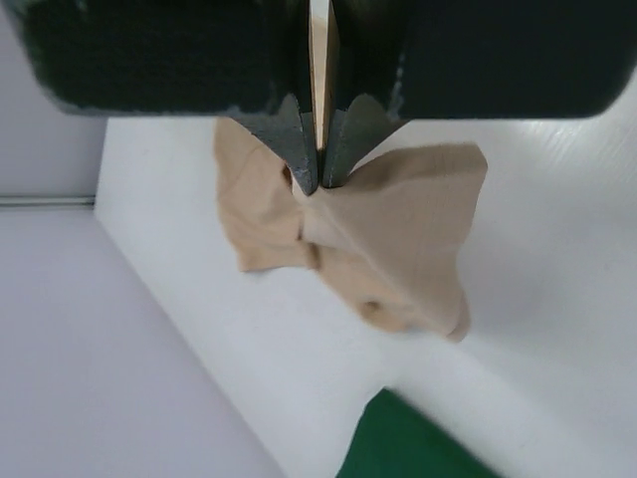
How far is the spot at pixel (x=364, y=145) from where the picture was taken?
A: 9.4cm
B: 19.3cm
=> A
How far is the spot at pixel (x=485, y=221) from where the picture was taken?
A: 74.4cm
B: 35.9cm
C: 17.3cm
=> B
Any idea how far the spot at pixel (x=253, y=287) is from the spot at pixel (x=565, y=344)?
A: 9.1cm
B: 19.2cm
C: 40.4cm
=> C
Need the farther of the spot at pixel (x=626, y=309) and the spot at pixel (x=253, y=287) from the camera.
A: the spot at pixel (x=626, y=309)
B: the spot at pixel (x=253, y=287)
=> B
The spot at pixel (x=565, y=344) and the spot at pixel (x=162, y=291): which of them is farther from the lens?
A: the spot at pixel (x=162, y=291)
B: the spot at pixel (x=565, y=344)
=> A
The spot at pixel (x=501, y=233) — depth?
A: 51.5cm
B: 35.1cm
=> B
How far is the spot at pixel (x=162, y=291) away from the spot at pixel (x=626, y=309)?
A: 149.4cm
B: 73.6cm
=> B
